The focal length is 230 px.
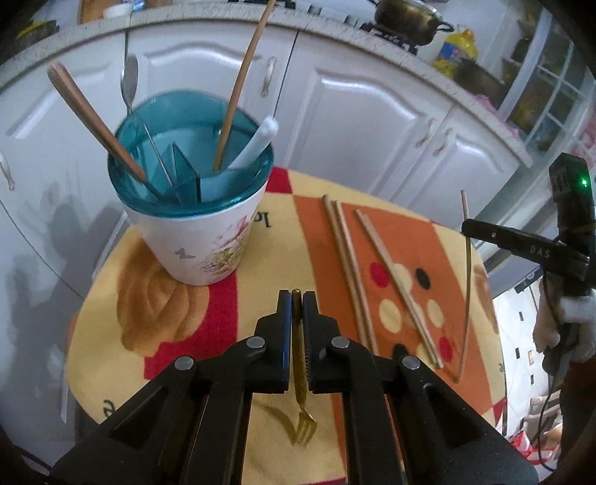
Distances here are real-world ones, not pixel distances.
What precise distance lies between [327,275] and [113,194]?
2.276 feet

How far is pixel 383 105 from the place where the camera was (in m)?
0.478

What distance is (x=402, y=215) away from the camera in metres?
0.360

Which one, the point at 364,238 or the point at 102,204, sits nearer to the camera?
the point at 364,238

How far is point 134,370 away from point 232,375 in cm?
15.7

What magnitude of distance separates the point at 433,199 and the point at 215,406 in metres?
0.875

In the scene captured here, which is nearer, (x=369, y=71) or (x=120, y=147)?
(x=120, y=147)

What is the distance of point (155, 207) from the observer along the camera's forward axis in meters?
0.108

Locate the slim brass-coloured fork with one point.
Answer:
[299,358]

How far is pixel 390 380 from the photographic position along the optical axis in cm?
6.3

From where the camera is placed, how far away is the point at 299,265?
0.251 meters

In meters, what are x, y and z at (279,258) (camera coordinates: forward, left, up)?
(0.250, 0.017, -0.016)

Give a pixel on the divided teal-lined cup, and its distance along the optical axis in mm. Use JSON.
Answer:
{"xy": [201, 243], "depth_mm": 140}

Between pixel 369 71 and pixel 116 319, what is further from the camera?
pixel 369 71

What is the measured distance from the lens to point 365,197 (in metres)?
0.360

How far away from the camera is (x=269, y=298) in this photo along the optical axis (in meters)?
0.219

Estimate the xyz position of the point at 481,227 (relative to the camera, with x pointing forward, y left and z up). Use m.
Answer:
(0.169, -0.183, 0.016)

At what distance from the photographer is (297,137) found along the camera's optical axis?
1.904ft

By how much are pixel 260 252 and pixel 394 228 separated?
0.213m
